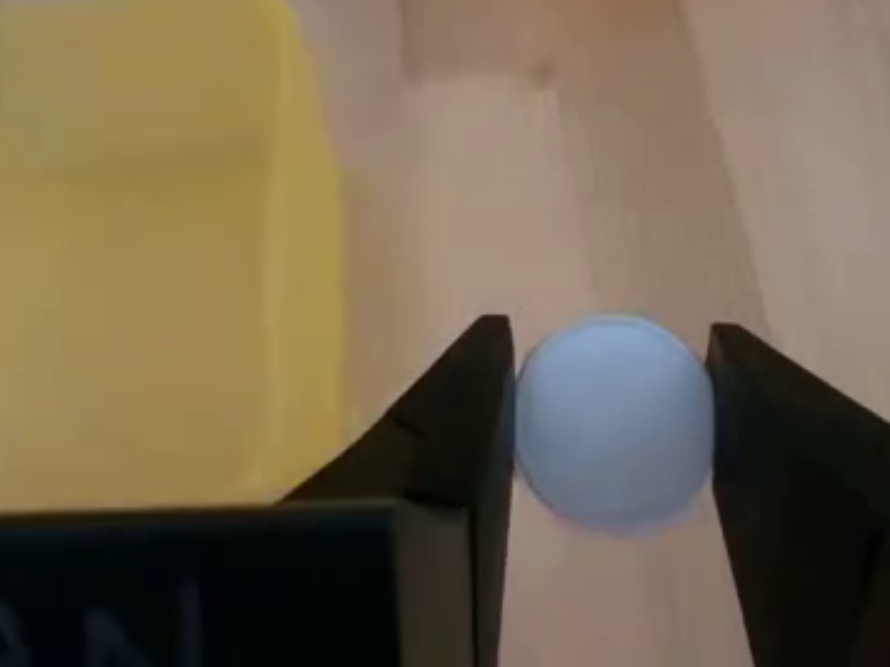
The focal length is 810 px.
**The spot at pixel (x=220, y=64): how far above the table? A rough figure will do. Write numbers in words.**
four centimetres

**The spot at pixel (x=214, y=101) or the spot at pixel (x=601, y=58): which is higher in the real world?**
the spot at pixel (x=214, y=101)

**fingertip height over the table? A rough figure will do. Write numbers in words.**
eleven centimetres

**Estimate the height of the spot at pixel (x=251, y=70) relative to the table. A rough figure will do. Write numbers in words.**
four centimetres

